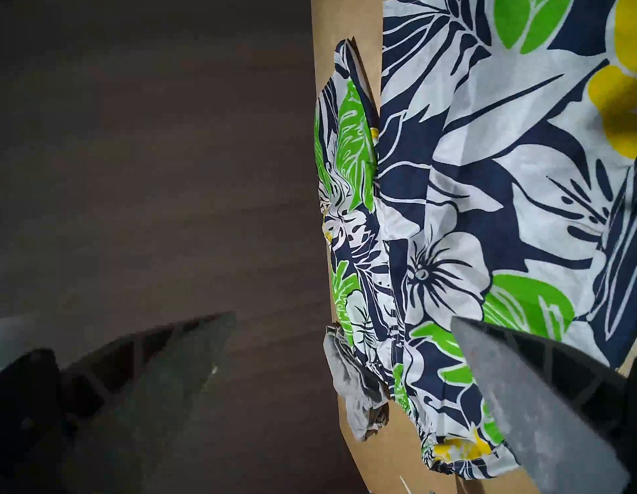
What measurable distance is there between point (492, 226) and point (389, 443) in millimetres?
512

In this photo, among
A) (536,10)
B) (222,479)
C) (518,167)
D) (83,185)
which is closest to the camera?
(536,10)

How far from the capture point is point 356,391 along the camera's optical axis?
563mm

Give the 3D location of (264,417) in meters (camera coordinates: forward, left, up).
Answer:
(1.658, 0.285, -0.889)

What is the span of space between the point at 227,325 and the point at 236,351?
1.414 m

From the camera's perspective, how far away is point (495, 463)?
0.256 meters

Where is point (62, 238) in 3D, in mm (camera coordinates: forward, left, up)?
(978, 830, 21)

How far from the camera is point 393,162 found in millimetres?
311

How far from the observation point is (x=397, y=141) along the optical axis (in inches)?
11.86

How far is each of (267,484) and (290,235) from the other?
176.0 centimetres

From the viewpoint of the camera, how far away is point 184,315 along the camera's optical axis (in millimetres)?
1248

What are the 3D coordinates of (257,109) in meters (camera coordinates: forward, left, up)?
(0.974, 0.193, 0.423)

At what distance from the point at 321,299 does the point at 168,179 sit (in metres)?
0.781

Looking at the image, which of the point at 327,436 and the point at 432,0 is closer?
the point at 432,0

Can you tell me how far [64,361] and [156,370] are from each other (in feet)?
5.052

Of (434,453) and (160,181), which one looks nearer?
(434,453)

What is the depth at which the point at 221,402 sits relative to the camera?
151.9 cm

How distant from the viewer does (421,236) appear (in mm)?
291

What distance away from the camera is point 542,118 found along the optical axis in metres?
0.165

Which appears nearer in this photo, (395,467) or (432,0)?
(432,0)

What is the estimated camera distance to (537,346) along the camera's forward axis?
7.5cm

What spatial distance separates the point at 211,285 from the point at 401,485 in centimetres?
91.9

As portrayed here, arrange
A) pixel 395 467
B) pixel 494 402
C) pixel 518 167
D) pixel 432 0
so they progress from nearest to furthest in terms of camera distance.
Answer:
pixel 494 402
pixel 518 167
pixel 432 0
pixel 395 467
